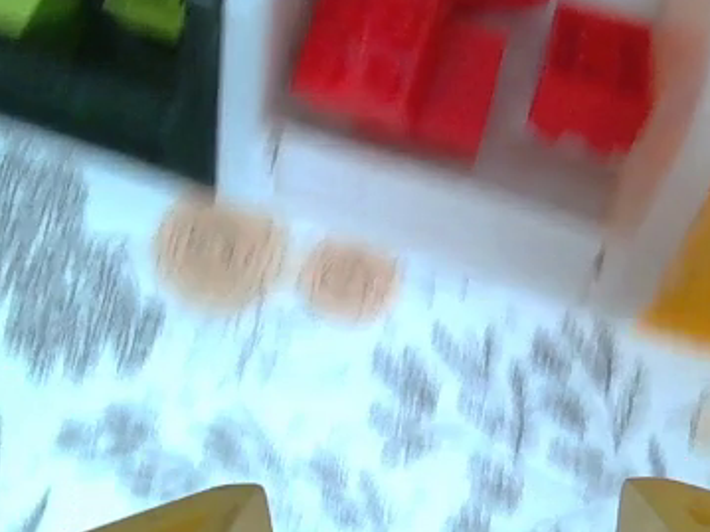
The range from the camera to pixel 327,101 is 0.205m.
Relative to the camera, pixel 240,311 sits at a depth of 0.246m.
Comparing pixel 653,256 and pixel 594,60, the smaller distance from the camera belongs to pixel 653,256.
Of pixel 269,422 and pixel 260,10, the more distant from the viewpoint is pixel 269,422.
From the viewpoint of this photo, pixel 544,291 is 0.211m away.
